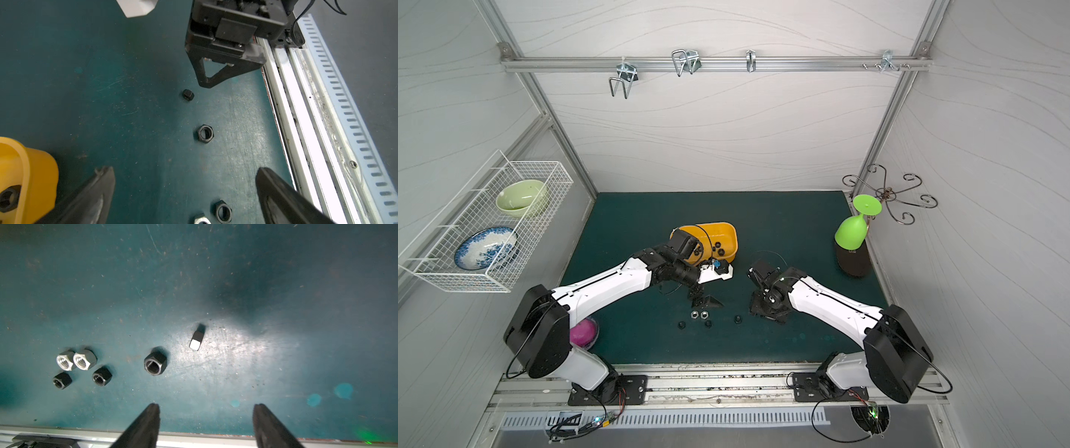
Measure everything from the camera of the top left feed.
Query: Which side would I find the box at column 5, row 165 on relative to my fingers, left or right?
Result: Left.
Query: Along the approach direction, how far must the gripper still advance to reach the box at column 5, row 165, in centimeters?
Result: Something like 8.1 centimeters.
